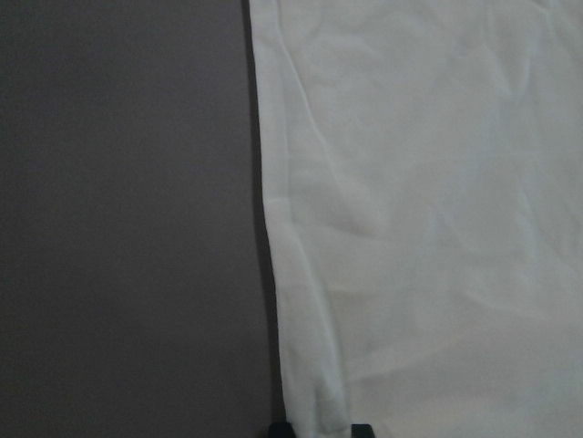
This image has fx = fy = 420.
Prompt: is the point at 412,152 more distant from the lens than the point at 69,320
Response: Yep.

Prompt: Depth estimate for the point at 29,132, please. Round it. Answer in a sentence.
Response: The range from the camera to the point at 29,132 is 0.15m.

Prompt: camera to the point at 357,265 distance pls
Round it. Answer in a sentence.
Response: From the lens, the point at 357,265 is about 0.16m away.

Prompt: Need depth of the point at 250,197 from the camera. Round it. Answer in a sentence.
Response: Measured from the camera, the point at 250,197 is 0.16m away.

